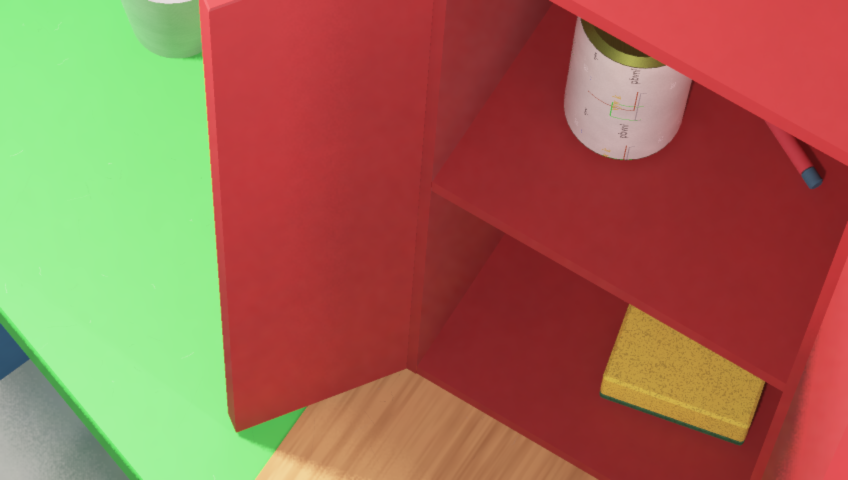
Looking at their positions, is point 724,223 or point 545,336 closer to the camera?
point 724,223

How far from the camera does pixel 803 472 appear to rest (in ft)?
5.29

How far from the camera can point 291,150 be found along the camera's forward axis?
1668 millimetres

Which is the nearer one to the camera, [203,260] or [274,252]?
[274,252]

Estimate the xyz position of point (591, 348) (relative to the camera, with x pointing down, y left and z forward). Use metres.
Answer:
(0.068, -0.105, 2.036)

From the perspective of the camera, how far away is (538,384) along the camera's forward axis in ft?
6.64

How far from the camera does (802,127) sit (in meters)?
1.48

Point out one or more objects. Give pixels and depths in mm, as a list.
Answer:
- sponge [679,380]: 1993 mm

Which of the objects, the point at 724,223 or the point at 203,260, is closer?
the point at 724,223

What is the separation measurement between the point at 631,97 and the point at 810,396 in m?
0.19

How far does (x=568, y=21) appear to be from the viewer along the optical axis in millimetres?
1811

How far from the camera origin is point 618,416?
79.47 inches

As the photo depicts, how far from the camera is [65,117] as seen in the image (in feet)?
6.90

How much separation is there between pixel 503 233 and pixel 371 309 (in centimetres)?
16.9

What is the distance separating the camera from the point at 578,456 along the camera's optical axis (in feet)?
6.59

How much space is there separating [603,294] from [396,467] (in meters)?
0.17

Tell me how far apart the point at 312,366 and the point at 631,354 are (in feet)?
0.65

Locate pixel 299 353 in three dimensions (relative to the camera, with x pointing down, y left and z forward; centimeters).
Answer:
(6.8, 7.4, 193.6)
